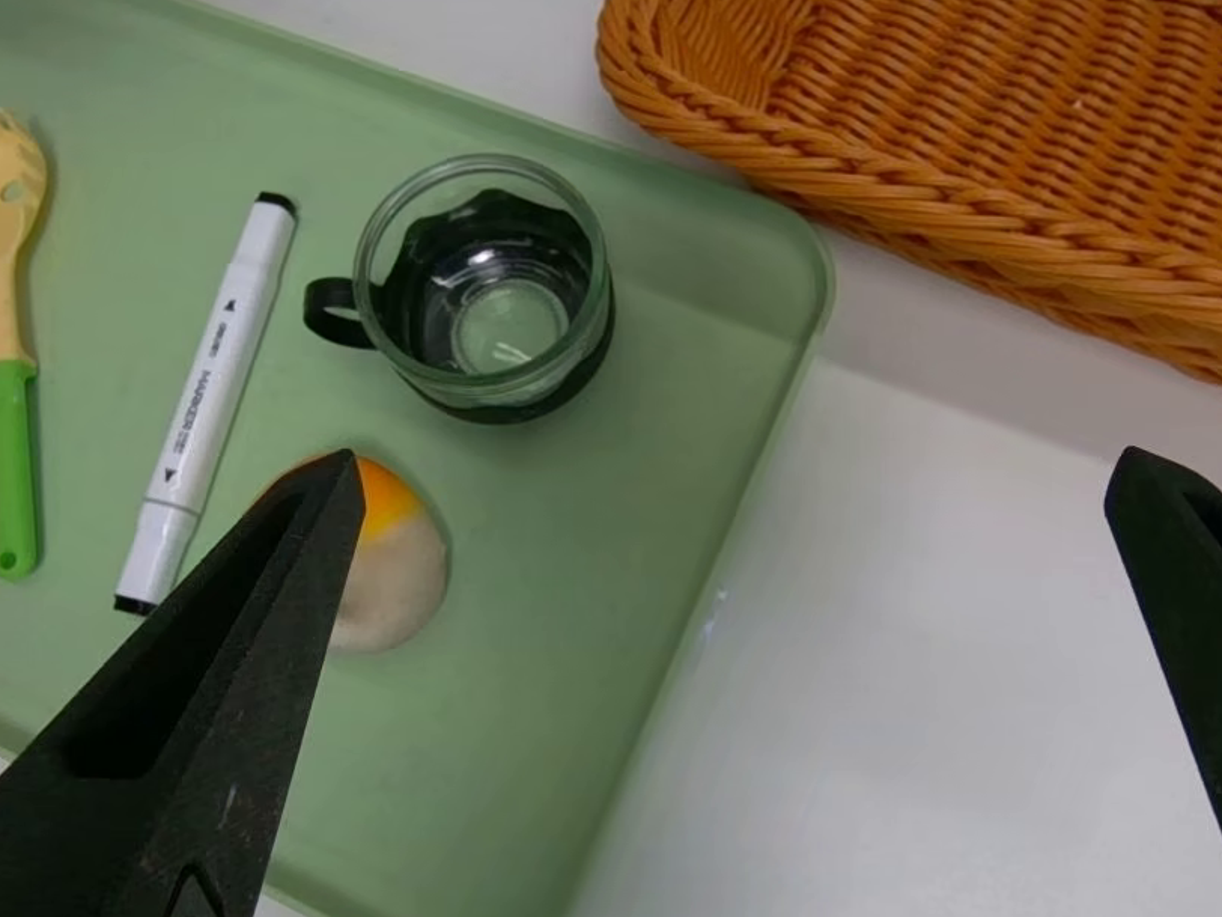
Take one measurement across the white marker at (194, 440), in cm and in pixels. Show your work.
Real span: about 15.2 cm
Endpoints: (136, 613), (278, 194)
Span in the image = sqrt((278 - 136)^2 + (613 - 194)^2) = 442 px
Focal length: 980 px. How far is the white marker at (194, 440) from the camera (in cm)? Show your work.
Distance = focal length * real span / span in the image = 980 * 15.2 / 442 = 33.7 cm
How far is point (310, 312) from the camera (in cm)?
30.7
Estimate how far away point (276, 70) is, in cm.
37.4
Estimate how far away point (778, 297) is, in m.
0.336
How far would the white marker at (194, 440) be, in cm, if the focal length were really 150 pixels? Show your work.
Distance = focal length * real span / span in the image = 150 * 15.2 / 442 = 5.2 cm
